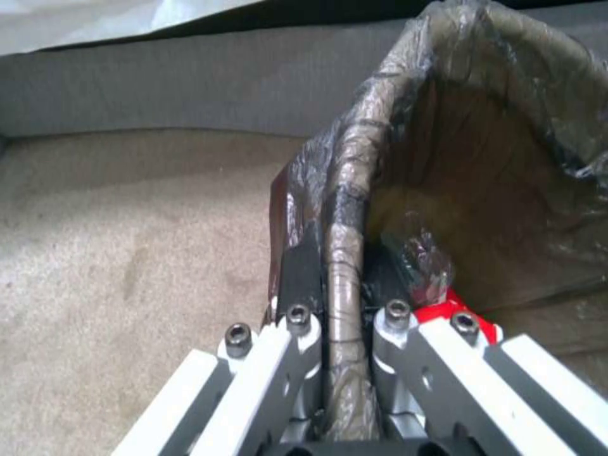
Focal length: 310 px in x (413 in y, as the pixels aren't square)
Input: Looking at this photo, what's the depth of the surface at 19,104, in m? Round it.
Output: Roughly 0.61 meters
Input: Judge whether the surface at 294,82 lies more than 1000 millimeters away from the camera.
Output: No
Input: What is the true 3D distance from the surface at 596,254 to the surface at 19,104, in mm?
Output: Roughly 880 millimeters
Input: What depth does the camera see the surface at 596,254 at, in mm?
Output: Roughly 185 millimeters
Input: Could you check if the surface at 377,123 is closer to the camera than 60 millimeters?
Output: No
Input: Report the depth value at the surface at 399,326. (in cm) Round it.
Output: Roughly 10 centimeters
